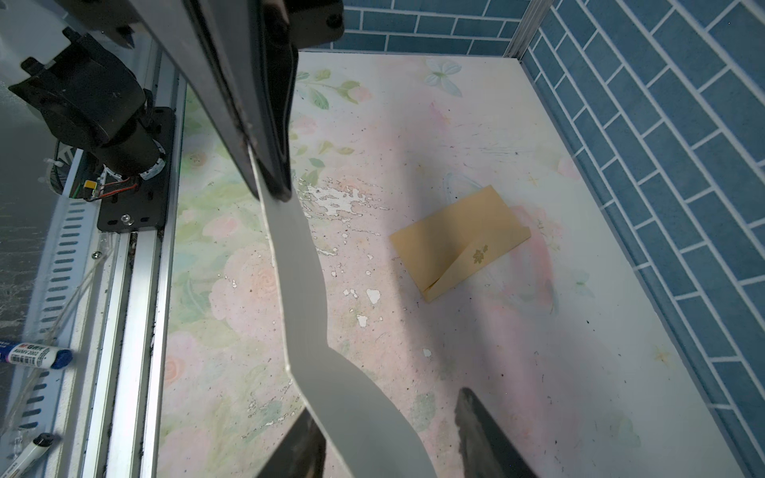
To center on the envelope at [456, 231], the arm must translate right.
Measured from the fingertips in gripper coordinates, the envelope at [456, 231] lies 0.114 m right, 0.084 m down and 0.342 m forward.
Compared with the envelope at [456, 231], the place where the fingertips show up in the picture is lower.
